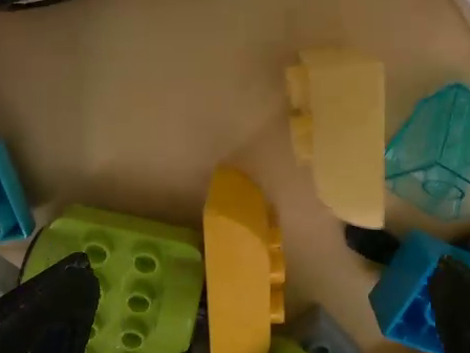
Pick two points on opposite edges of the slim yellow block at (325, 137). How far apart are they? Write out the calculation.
True span ≈ 2.5 cm
Edge pixels: (292, 137), (383, 137)
Span in the image = 383 - 292 = 91 px
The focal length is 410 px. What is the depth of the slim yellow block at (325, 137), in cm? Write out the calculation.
Depth = focal length × true span / span in the image = 410 × 2.5 / 91 = 11.3 cm
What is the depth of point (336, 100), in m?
0.109
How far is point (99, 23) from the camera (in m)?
0.133
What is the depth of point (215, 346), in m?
0.134
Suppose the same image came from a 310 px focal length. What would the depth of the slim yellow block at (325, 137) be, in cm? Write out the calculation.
Depth = focal length × true span / span in the image = 310 × 2.5 / 91 = 8.5 cm
